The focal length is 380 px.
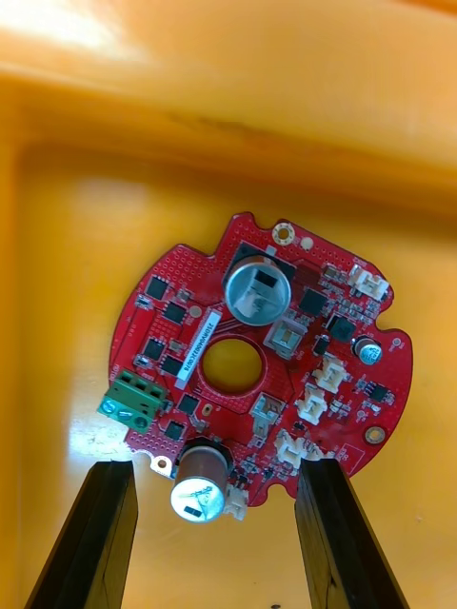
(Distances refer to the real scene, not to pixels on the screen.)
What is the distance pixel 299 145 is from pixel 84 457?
0.123m

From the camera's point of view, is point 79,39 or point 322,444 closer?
point 79,39

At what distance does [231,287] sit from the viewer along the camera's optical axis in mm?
92

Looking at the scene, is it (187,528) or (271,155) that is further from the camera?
(187,528)

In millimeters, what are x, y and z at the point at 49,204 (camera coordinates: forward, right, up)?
(103, -47, 25)

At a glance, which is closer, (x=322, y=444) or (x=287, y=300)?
(x=287, y=300)

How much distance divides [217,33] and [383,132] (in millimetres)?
52

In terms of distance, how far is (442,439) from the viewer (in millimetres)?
140

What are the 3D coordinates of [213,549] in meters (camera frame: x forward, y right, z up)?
(0.148, -0.002, -0.102)

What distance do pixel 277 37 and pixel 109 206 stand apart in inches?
2.45

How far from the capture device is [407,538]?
156 mm

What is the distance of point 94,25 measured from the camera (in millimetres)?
91

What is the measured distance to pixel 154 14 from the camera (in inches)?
3.58

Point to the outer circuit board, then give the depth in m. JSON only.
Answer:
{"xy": [257, 370], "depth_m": 0.118}

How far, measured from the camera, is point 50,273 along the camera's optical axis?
109 mm

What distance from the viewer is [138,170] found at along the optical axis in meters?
0.102

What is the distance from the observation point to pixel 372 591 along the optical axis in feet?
0.209

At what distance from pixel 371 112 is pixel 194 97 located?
0.159 ft
